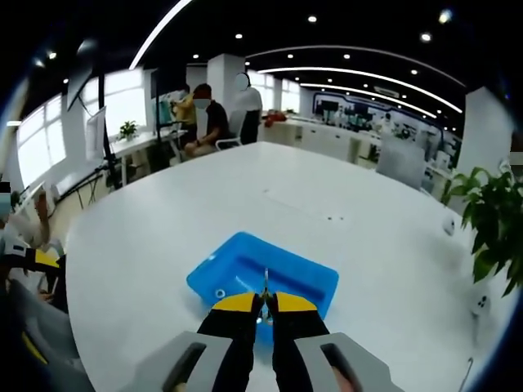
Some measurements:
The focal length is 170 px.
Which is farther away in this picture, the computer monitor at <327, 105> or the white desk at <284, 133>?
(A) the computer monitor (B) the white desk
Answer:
(A) the computer monitor
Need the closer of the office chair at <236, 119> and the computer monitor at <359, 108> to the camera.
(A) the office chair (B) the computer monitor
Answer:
(A) the office chair
